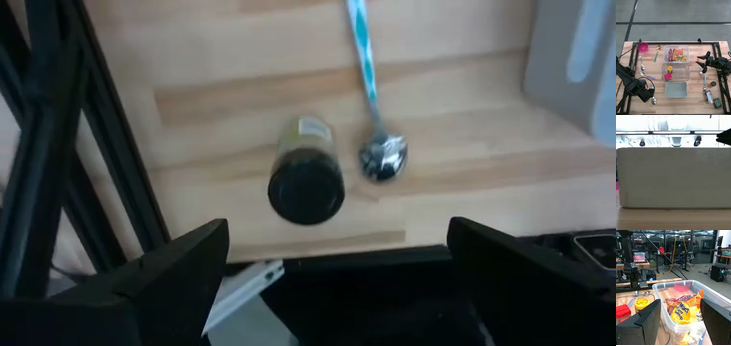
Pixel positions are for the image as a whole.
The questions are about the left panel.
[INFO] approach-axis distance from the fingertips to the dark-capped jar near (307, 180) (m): 0.069
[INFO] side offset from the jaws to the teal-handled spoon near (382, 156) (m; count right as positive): 0.053
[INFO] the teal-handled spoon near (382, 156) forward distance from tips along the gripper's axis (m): 0.170
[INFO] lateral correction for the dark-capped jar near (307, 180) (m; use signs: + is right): -0.012
